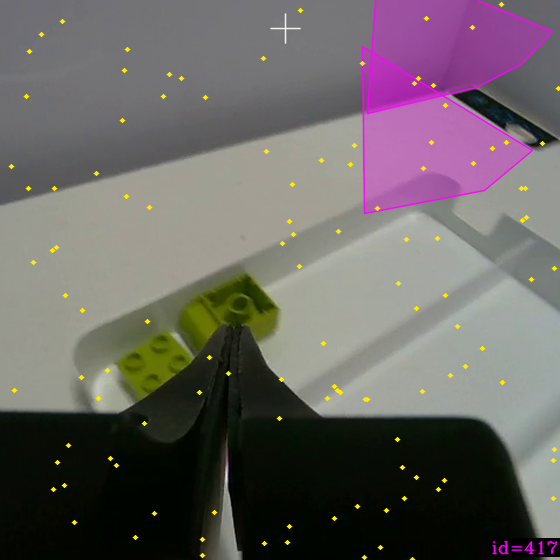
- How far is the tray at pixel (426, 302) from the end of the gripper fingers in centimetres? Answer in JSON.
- {"value_cm": 17.3}
